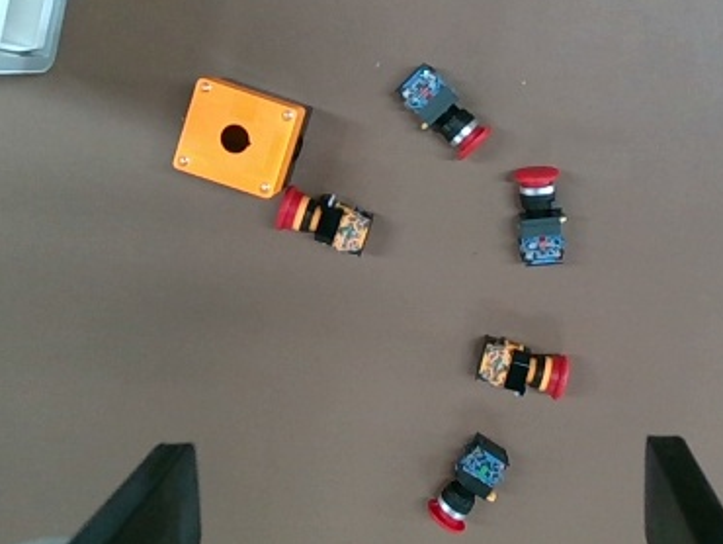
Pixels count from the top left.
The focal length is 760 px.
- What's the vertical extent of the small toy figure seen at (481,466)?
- 0.031 m.
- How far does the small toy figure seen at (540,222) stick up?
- 0.025 m.
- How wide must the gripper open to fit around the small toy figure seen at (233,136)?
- 0.084 m.
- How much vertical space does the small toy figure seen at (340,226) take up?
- 0.032 m.
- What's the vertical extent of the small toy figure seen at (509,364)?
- 0.025 m.
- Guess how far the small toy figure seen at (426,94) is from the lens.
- 0.598 m.
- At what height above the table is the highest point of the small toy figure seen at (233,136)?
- 0.059 m.
